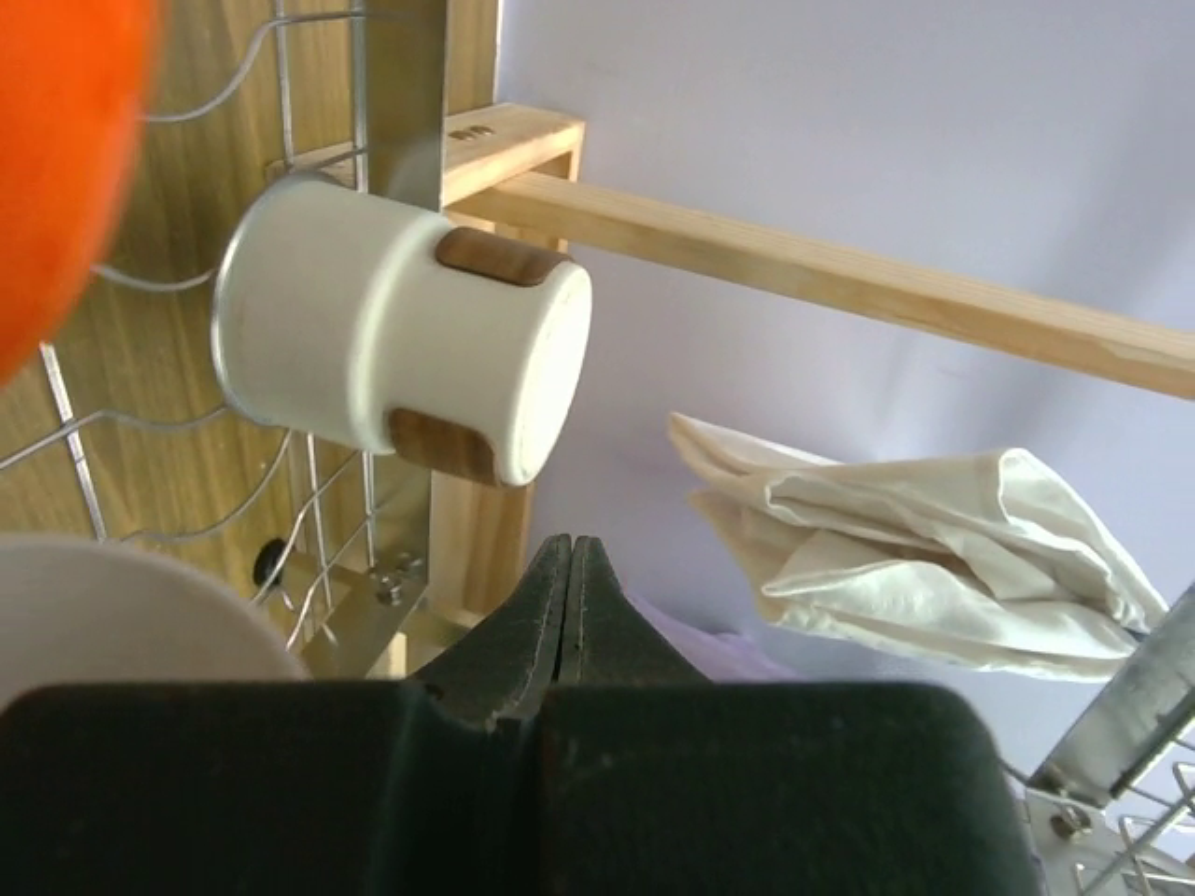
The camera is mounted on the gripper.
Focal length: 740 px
Q: How long is the beige cup near (379, 327), measured along its longest visible side in inches? Format: JSON
A: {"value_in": 3.8}
Q: Compared to 6 in, is the beige cup near (379, 327) wider? Format: JSON
A: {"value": false}
Q: the orange bowl or the beige cup near (379, 327) nearer to camera
Format: JSON
A: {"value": "orange bowl"}
